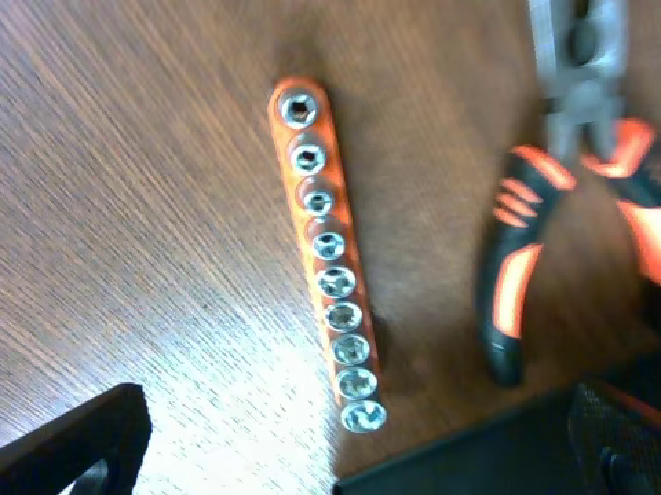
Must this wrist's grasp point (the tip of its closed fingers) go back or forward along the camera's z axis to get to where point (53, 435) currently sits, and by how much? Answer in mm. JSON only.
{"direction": "back", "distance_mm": 23}

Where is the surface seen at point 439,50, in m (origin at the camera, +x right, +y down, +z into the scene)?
(0.032, -0.058, 0.128)

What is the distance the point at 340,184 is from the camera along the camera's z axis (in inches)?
5.14

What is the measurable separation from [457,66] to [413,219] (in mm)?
50

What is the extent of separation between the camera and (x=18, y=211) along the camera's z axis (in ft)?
0.46

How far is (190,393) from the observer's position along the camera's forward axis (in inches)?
6.87

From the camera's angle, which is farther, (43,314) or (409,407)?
(409,407)

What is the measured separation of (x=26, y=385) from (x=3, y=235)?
59 millimetres

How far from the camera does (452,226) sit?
15.2cm

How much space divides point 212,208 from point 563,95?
11.1 centimetres

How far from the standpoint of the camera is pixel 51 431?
0.07 meters

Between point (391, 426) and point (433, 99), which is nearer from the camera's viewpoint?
point (433, 99)

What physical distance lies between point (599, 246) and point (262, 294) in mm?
126

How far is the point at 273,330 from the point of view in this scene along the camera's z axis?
0.17m

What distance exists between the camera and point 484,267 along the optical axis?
152 mm

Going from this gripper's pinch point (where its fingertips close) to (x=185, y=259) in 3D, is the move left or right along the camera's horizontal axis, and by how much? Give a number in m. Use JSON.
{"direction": "left", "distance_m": 0.054}

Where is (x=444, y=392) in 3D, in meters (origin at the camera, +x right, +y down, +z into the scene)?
(0.048, 0.061, 0.184)

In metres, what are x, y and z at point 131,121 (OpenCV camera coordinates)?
(-0.057, -0.036, 0.131)

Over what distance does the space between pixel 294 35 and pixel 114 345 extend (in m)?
0.12

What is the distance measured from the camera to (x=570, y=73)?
0.399 ft

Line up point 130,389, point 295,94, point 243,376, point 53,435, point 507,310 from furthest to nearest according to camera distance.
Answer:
point 243,376
point 507,310
point 295,94
point 130,389
point 53,435

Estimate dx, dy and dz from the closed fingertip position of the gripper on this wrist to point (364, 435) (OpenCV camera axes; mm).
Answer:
(9, 47, 96)

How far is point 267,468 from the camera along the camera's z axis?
0.20 meters

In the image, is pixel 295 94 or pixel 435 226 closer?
pixel 295 94

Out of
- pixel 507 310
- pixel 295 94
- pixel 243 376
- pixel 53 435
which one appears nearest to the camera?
pixel 53 435

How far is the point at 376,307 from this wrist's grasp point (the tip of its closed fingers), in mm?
71

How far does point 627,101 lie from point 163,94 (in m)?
0.14
